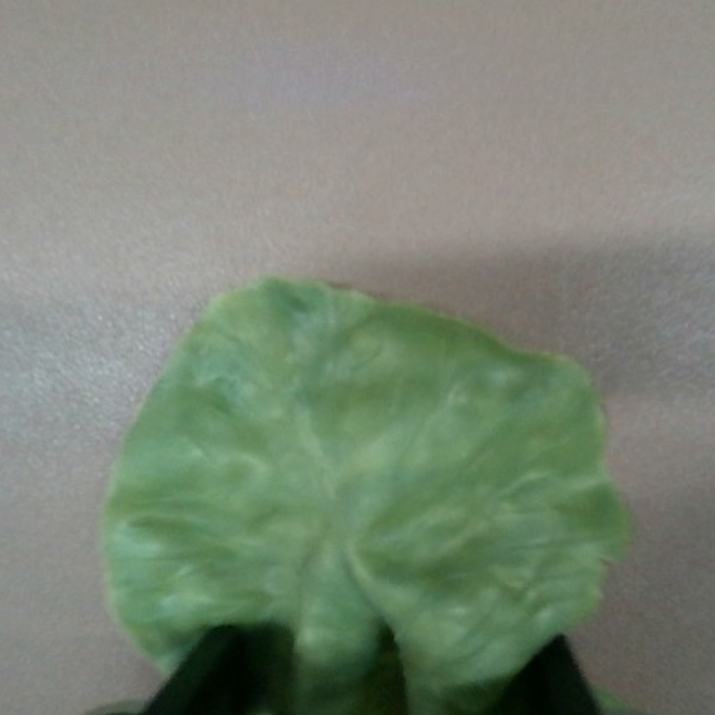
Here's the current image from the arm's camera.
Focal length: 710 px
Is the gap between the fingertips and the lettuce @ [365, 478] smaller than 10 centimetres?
Yes
